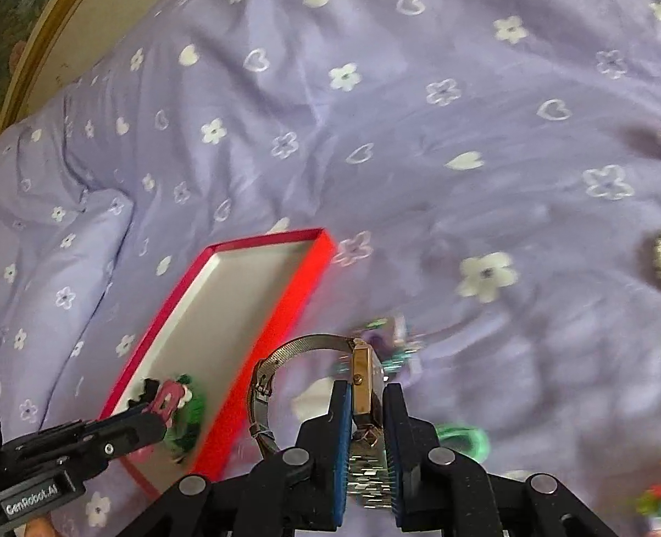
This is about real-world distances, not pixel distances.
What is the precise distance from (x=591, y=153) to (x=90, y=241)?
0.869 m

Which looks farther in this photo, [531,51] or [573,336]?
[531,51]

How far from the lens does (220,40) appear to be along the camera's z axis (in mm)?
434

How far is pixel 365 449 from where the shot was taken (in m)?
0.113

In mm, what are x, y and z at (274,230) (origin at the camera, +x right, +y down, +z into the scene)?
(-73, -50, 435)

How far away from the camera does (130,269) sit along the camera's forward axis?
2.016ft

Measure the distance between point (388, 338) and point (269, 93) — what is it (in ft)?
1.398

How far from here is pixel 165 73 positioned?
0.485 meters

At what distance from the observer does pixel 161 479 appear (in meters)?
0.231

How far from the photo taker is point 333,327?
10.32 inches

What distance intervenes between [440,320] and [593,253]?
11.8cm

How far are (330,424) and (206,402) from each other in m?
0.228

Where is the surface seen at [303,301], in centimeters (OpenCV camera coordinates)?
(-2.4, 2.9, 29.9)

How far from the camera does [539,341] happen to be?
0.534 ft

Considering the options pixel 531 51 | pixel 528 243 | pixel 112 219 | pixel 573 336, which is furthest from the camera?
pixel 112 219

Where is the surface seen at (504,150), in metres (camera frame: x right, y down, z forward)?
(0.170, -0.124, 0.294)

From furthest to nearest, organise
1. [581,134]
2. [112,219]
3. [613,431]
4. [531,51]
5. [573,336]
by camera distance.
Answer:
[112,219] → [531,51] → [581,134] → [573,336] → [613,431]

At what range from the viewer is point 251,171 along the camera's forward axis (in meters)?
0.510

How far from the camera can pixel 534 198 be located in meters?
0.235

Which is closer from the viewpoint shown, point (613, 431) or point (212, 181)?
point (613, 431)

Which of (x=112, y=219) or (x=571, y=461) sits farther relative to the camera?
(x=112, y=219)

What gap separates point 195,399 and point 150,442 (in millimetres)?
120

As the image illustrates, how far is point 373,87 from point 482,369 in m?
0.408
